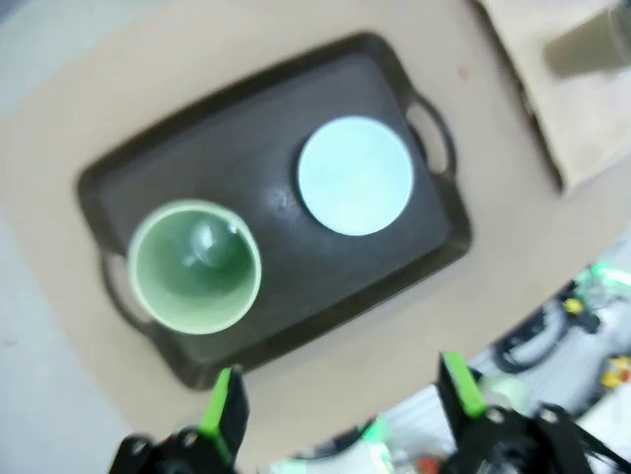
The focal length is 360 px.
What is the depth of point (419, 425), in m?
0.638
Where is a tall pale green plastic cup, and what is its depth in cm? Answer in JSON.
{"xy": [193, 257], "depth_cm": 36.3}
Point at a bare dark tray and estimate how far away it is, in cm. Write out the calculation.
Location: (227, 150)
Edge pixels: (217, 94), (337, 324)
Apparent span = √((337 - 217)² + (324 - 94)²) = 259 px
Physical span ≈ 28.2 cm
Depth = focal length · physical span / apparent span = 360 · 28.2 / 259 = 39.2 cm
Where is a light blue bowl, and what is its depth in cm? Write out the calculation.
Location: (356, 172)
Edge pixels: (355, 117), (355, 235)
Apparent span = 235 - 117 = 118 px
Physical span ≈ 11.6 cm
Depth = focal length · physical span / apparent span = 360 · 11.6 / 118 = 35.4 cm
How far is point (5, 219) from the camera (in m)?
0.334
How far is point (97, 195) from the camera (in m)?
0.348
